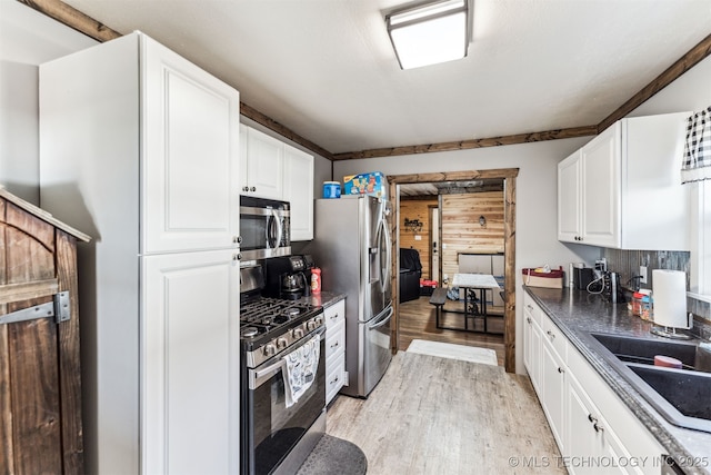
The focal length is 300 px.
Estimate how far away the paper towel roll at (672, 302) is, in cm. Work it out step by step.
Edges: (669, 269), (670, 328)
Physical size: about 32.0 cm
Size in pixels = sqrt((670 - 669)^2 + (328 - 269)^2) = 59 px
Depth = focal length * physical size / size in pixels = 300 * 32.0 / 59 = 162.7 cm
